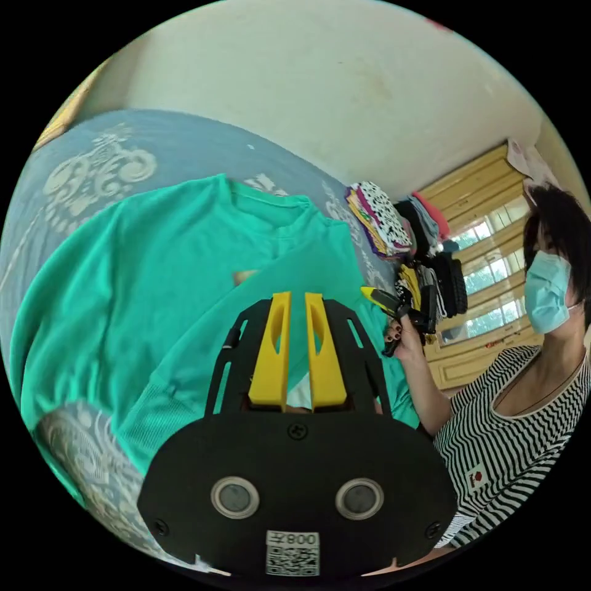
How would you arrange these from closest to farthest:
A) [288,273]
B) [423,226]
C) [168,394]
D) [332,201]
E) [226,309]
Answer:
[168,394] → [226,309] → [288,273] → [332,201] → [423,226]

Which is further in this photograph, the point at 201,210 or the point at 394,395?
the point at 394,395

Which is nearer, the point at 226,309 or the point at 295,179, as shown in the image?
the point at 226,309

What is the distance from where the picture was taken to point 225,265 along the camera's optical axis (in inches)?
13.55

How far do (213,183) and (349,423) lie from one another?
20.45 inches

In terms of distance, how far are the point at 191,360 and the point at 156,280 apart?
0.150 m

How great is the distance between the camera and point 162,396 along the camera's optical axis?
18.2 centimetres

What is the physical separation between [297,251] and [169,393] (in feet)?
1.522

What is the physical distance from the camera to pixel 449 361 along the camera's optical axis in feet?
5.852

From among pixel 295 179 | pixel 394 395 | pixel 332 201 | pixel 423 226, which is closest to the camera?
pixel 394 395

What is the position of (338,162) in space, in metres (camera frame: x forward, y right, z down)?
(1.038, 0.307, -1.050)

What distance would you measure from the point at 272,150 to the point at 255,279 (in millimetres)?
791

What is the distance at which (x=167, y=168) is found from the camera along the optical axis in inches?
11.78

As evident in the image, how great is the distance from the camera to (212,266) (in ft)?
1.061

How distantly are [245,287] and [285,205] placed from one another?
1.261ft

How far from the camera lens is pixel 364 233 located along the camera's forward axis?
1.100 meters

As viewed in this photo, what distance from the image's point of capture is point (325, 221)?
70.4cm

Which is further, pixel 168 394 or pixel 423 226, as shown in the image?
pixel 423 226

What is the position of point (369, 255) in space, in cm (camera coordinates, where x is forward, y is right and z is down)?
(97.1, 42.5, -27.4)

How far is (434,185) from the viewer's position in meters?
1.479

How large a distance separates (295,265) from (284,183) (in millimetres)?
433

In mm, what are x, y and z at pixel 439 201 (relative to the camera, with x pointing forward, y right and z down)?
(1492, 1755, -1235)

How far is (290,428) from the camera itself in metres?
0.049
